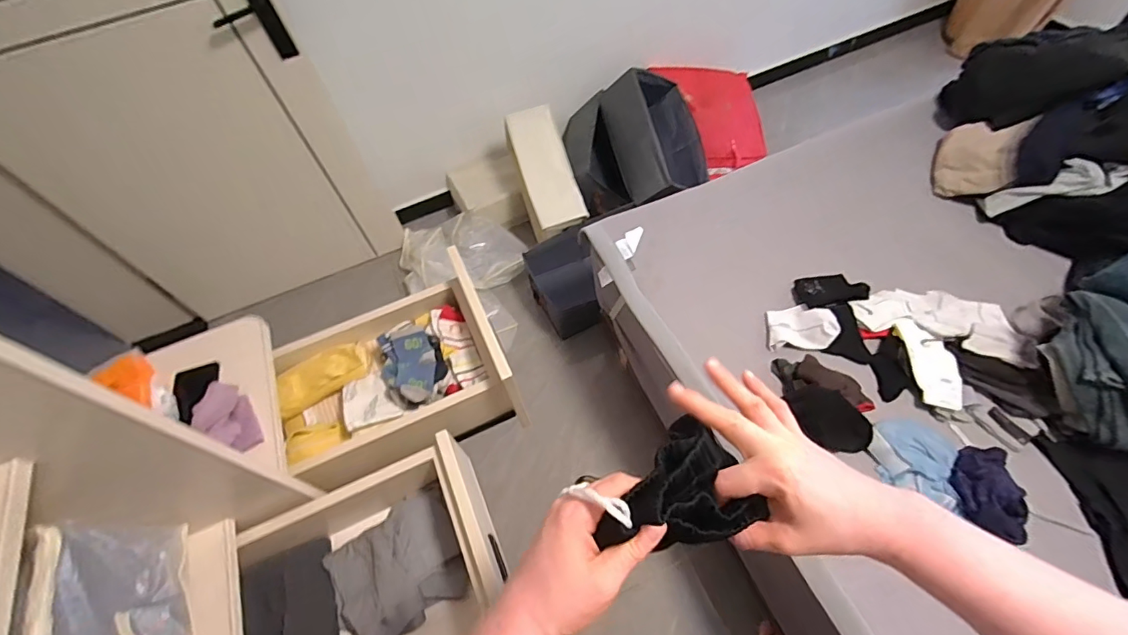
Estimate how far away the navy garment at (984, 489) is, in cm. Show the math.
Edges: (972, 446), (1008, 542)
Real size ≈ 17.8 cm
Size in pixels = √((1008 - 972)² + (542 - 446)²) = 103 px
Focal length ≈ 490 px
Depth = focal length × real size / size in pixels = 490 × 17.8 / 103 = 84.7 cm
